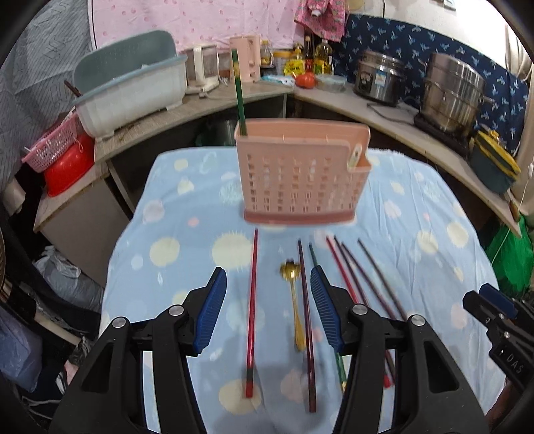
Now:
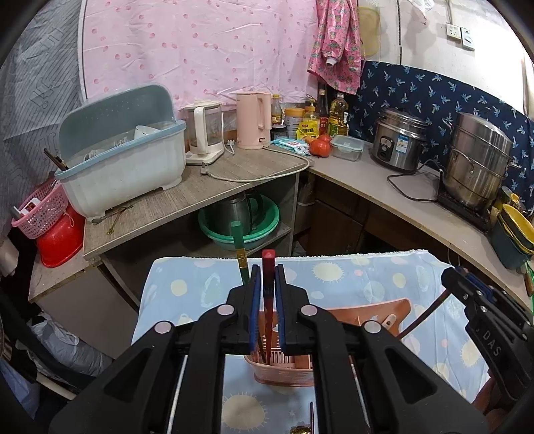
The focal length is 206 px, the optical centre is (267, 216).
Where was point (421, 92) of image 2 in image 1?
[402, 40]
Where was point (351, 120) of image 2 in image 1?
[337, 65]
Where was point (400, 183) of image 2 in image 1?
[379, 108]
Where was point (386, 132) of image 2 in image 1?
[366, 69]
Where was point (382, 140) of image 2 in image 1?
[362, 75]
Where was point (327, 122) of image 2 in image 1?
[313, 63]
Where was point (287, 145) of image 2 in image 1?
[275, 80]
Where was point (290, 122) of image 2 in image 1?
[279, 63]
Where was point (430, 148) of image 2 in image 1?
[411, 89]
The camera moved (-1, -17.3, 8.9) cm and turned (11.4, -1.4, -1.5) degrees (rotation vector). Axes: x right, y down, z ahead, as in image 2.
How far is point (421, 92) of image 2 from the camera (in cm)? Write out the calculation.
Match in image 1: (402, 40)
Lens distortion: too large to triangulate
Estimated depth ≈ 67.3 cm
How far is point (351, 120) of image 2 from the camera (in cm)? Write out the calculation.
Match in image 1: (337, 65)
Lens distortion: too large to triangulate
Estimated depth ≈ 114.6 cm
